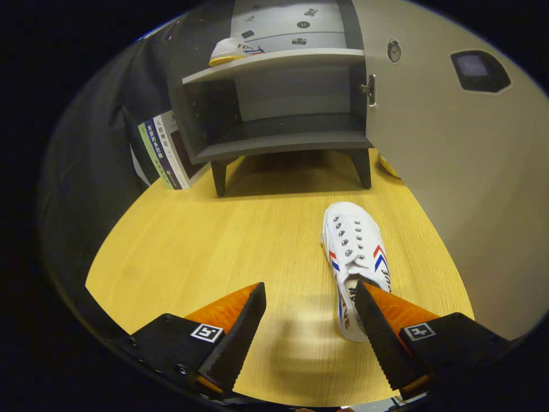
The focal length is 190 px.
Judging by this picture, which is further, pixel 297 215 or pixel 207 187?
pixel 207 187

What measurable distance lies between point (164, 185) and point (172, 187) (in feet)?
0.331

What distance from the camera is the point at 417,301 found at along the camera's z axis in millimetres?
146

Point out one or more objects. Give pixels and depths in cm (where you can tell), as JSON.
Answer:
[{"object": "cabinet door", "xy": [475, 189]}, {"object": "wooden floor", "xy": [199, 246], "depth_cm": 32.5}]

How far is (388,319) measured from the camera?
7.2 cm

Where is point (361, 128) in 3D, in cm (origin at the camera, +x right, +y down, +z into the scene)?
(16.8, -18.6, 32.4)

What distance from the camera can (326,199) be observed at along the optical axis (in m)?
0.345

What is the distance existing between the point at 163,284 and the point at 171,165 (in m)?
0.353

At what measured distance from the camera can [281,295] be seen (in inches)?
8.53

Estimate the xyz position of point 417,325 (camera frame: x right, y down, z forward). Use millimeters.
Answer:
(63, 66, 51)

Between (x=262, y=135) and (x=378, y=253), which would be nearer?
(x=378, y=253)

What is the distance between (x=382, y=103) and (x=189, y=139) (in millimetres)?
326

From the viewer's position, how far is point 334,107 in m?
0.461

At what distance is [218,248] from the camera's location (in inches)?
12.30

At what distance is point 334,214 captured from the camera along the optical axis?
22.6 cm

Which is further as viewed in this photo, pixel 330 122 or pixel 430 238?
pixel 330 122

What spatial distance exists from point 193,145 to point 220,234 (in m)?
0.204

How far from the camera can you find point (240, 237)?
320 millimetres
